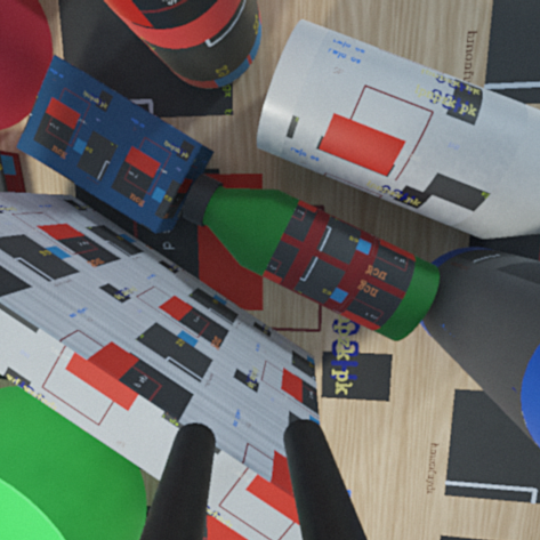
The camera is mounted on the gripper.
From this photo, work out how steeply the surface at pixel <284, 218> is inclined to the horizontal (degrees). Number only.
31
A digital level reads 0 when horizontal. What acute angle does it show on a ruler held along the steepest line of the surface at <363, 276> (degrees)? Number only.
8
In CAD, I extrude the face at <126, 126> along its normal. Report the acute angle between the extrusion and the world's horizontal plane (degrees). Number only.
90
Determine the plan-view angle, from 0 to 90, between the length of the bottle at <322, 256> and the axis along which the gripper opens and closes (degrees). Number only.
27
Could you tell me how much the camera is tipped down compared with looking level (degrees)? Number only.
79
